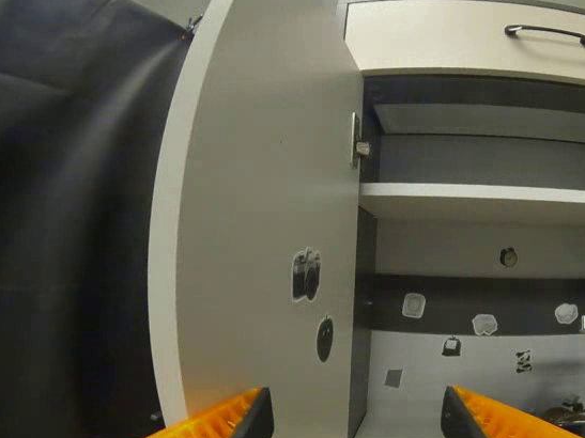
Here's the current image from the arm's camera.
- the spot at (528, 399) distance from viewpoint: 44.8 centimeters.
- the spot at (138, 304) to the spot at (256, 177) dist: 61.4 centimeters.
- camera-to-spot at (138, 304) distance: 65.2 centimeters.
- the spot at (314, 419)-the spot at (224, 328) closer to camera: The spot at (224, 328).
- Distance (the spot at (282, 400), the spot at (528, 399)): 57.8 centimeters.
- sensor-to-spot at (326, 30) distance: 26.2 centimeters.
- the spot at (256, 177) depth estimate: 17.1 centimeters.
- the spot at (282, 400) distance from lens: 19.0 centimeters.
